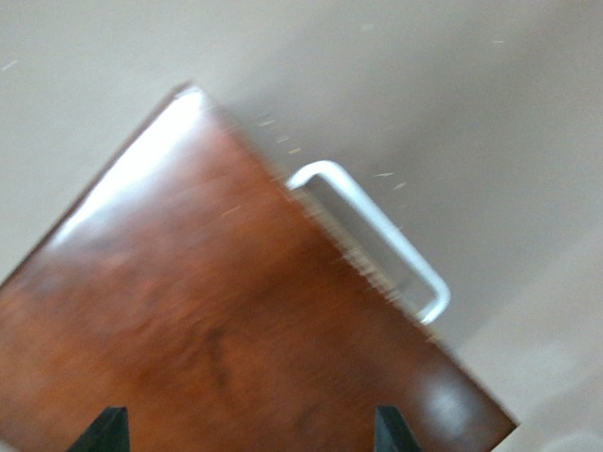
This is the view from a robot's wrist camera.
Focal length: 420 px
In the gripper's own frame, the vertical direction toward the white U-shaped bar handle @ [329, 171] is up.
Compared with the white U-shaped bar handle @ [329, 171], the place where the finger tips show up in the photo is lower.
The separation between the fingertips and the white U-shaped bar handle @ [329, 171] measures 20.6 cm.
